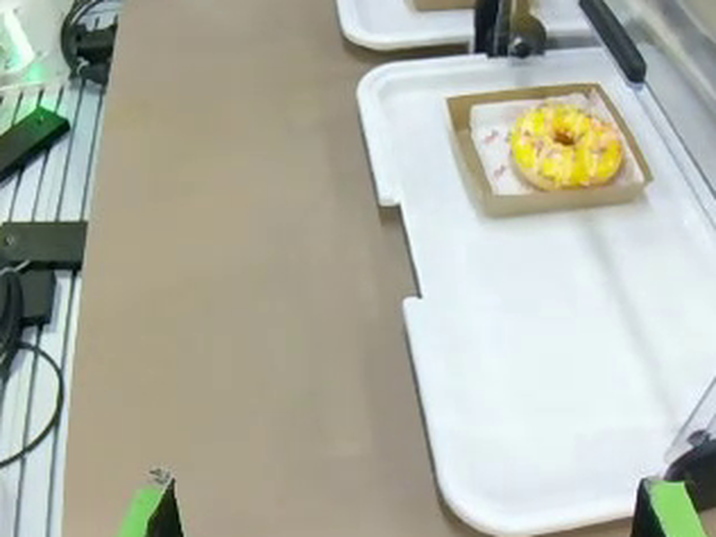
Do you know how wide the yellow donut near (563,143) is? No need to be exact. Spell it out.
four inches
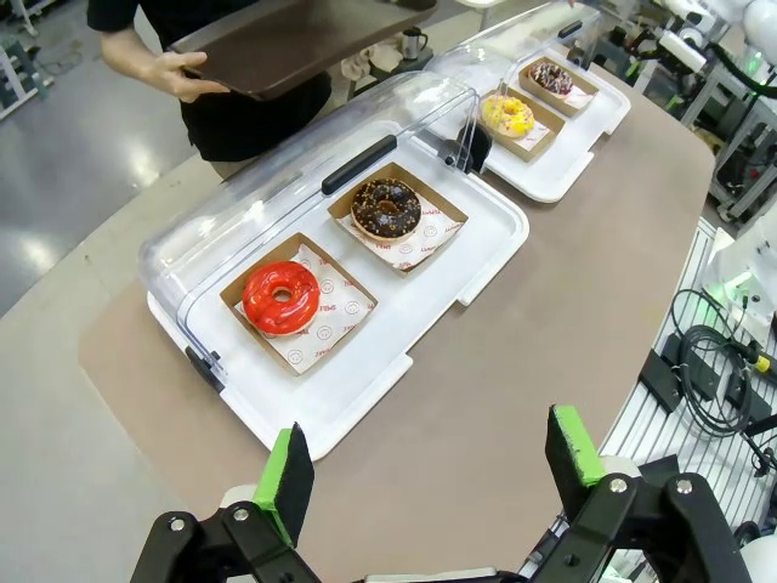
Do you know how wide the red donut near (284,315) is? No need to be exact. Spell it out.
three inches
